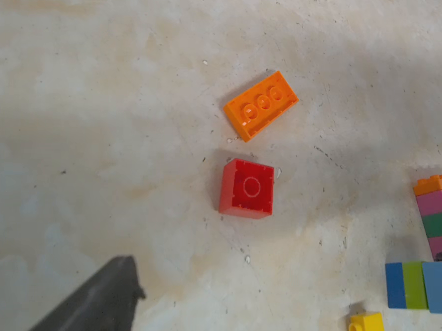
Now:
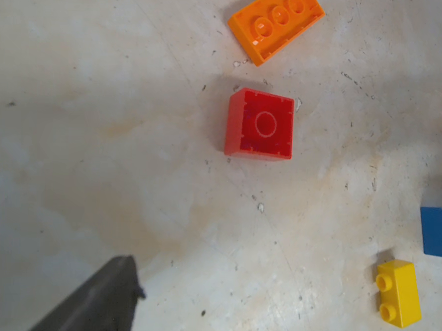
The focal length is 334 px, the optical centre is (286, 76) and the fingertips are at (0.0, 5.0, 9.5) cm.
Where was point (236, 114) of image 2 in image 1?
[228, 178]
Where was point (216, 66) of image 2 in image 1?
[213, 142]
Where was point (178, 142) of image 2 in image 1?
[183, 202]
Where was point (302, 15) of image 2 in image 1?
[281, 101]
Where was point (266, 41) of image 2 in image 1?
[253, 122]
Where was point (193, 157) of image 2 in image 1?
[194, 215]
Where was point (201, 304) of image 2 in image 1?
out of view
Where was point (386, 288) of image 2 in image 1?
out of view
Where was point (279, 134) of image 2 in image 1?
[262, 195]
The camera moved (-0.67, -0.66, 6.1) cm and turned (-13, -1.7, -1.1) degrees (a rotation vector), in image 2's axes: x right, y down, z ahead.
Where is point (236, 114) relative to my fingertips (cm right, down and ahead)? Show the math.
Same point in image 1: (228, 178)
Lens distortion: small, but non-square pixels can throw off triangulation
Depth by eye ≈ 17.6 cm
Right of the camera ≈ -2.6 cm
Down from the camera ≈ 1.8 cm
Offset = (right, down, depth) − fingertips = (-2.6, 1.8, 17.6) − (0.0, 5.0, 9.5) = (-2.6, -3.2, 8.1) cm
Is that point where the fingertips would close? no
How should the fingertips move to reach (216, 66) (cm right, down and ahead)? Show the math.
Same point in image 1: (213, 142)
Lens distortion: small
Corrected for the turn = (213, 142) rotated by (13, 1.7, 1.1) degrees = (224, 64)
Shift in x = 224 − 216 = 8 px, too small to triangulate
Depth by eye ≈ 19.1 cm
Right of the camera = (x − centre x) × depth / focal length = (216 − 286) × 19.1 / 334 = -4.0 cm
Down from the camera = (y − centre y) × depth / focal length = (66 − 76) × 19.1 / 334 = -0.6 cm
Offset = (right, down, depth) − fingertips = (-4.0, -0.6, 19.1) − (0.0, 5.0, 9.5) = (-4.0, -5.6, 9.6) cm
Is that point where the fingertips would close? no
